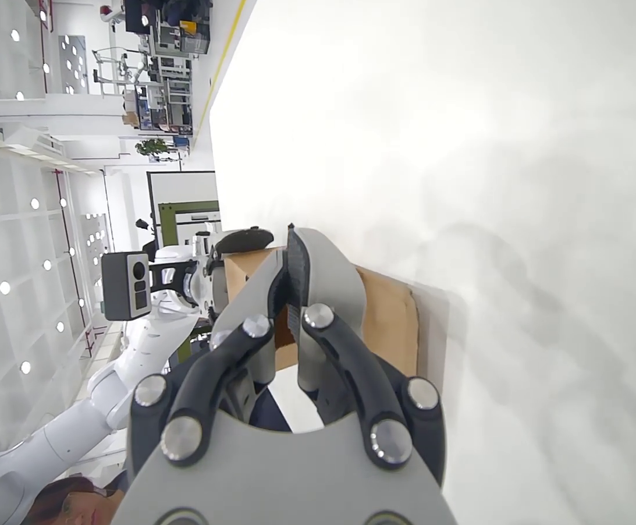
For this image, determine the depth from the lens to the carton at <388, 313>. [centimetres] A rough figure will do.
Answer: 16 cm
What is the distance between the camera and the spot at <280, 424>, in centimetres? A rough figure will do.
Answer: 75 cm
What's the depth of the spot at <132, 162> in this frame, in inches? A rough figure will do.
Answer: 186 in
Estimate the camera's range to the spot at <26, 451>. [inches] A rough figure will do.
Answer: 16 in
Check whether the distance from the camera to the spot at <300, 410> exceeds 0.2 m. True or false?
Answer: True
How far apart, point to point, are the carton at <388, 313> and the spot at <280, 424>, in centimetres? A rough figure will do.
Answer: 73 cm
